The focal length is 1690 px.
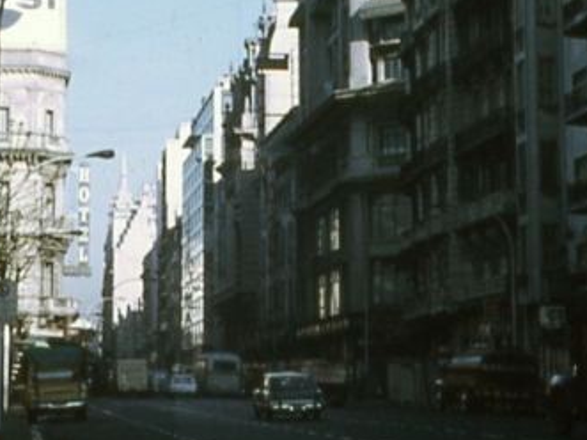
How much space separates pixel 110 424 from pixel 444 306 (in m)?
28.0

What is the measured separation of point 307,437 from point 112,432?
33.0ft

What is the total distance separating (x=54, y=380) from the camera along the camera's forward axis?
60283 millimetres

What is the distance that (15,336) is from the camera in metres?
77.7

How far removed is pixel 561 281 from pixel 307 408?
47.6ft

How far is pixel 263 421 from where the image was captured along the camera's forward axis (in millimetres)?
52234

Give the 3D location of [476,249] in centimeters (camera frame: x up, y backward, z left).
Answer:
(-129, -7535, -808)

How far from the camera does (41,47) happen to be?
6419 cm

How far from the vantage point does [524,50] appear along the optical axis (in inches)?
2710

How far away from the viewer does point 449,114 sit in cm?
8006

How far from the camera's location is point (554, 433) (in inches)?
1586

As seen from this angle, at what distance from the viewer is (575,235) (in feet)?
207

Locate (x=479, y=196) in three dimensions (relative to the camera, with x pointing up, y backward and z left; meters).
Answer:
(1.08, -75.85, -8.30)

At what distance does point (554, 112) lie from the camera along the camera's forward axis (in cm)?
6739

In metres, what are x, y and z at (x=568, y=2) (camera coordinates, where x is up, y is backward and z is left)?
(8.02, -62.60, -10.13)
